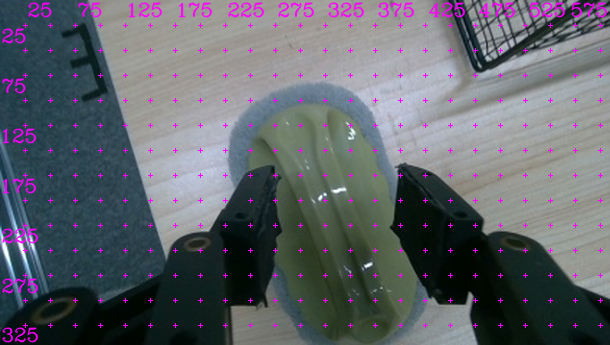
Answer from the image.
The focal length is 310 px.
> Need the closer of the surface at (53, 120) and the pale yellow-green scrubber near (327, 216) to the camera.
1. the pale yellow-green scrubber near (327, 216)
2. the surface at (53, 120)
1.
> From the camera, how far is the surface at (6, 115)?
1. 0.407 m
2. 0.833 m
2.
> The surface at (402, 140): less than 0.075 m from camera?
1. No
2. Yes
1.
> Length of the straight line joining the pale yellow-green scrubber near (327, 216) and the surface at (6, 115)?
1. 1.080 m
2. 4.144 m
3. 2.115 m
1.
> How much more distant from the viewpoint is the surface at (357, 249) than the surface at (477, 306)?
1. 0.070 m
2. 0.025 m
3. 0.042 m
1.
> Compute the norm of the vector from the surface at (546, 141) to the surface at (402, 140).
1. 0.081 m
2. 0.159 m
1.
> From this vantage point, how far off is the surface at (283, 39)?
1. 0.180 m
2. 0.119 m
1.
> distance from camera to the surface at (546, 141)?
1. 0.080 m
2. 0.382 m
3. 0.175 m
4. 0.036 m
3.
